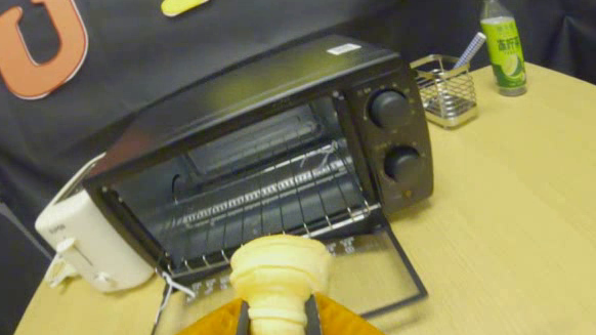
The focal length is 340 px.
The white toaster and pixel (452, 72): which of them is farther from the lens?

Pixel (452, 72)

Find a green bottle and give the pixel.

(502, 45)

